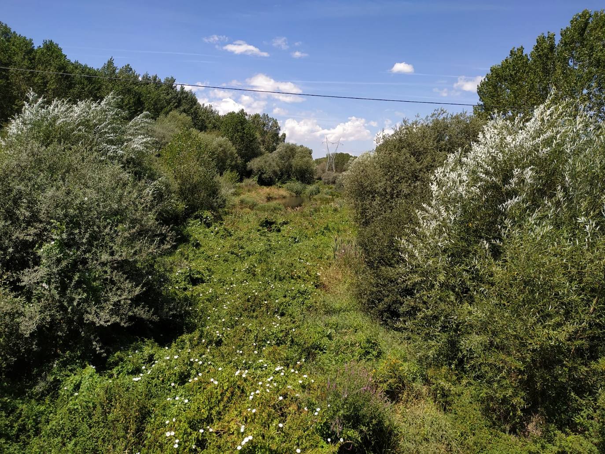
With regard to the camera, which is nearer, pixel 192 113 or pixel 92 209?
pixel 92 209

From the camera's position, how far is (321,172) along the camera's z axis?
182ft

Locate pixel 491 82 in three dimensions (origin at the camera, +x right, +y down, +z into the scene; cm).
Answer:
(926, -709, 1563)

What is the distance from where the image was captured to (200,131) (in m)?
46.1

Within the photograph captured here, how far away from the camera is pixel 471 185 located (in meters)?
6.12

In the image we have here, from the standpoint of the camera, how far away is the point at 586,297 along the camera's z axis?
416 cm

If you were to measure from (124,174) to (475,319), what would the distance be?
356 inches

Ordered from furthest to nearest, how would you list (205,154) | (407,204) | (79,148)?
(205,154)
(79,148)
(407,204)

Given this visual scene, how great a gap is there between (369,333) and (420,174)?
4.64 metres

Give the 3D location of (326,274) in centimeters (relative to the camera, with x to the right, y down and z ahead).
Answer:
(80, 155, 1040)

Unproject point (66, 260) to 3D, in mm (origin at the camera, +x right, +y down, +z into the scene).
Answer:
(-4246, 595, 5750)

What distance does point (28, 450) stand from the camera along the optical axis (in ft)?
12.7

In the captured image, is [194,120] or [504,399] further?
[194,120]

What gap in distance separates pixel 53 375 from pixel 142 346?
52.9 inches

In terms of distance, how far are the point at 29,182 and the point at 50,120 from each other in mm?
6764

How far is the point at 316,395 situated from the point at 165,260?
533 centimetres

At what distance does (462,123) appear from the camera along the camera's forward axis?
31.5ft

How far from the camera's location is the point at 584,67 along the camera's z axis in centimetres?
1203

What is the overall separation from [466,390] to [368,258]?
392 centimetres

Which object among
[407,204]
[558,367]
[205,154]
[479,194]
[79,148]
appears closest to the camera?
[558,367]

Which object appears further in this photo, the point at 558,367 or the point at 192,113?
the point at 192,113

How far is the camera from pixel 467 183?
615 centimetres

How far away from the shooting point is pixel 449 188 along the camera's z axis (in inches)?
254
